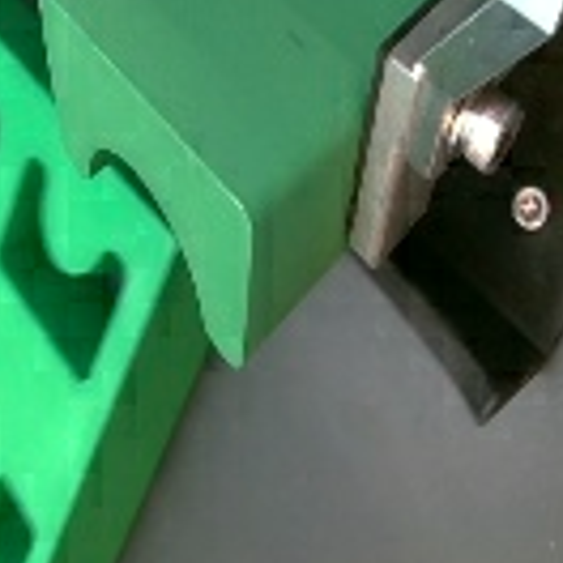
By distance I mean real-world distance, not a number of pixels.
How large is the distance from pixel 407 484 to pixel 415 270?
0.242 ft

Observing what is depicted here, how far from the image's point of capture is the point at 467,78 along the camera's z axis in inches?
4.22

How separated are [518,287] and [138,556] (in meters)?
0.179

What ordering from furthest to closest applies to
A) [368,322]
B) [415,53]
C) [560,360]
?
[368,322]
[560,360]
[415,53]

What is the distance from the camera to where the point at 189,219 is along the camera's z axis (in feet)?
0.398

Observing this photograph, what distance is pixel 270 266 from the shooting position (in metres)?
0.118

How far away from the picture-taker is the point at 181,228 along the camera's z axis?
0.409 feet

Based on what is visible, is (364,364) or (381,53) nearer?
(381,53)

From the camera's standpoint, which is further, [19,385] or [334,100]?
[19,385]

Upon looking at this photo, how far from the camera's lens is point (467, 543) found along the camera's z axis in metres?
0.223

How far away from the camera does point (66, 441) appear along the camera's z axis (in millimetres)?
240

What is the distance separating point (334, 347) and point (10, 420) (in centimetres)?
12.7

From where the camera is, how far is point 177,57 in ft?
0.398

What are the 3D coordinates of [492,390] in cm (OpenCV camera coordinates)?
(4.5, 1.7, 14.9)

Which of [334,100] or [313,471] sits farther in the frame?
[313,471]

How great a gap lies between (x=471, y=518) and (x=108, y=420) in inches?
4.86

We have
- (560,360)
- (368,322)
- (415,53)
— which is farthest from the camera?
(368,322)

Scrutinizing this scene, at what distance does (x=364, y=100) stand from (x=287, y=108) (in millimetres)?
14

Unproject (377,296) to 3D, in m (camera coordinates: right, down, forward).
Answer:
(0.033, 0.004, 0.236)

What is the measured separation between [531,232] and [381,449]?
7.5cm

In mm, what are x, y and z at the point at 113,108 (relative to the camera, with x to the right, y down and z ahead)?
(-33, -25, 127)

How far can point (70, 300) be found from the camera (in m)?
0.270

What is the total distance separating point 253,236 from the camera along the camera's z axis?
0.109 m
